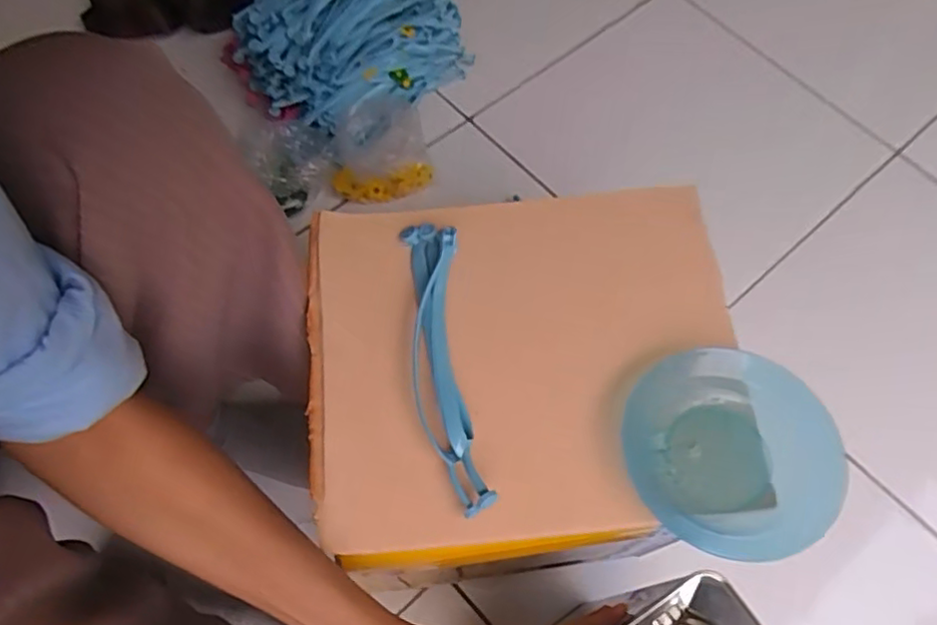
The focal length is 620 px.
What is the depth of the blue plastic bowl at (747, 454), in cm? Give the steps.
Edges: (623, 454), (846, 454)
Real size ~ 13.6 cm
Apparent size = 846 - 623 = 223 px
Distance from the camera = focal length * real size / apparent size = 620 * 13.6 / 223 = 37.8 cm
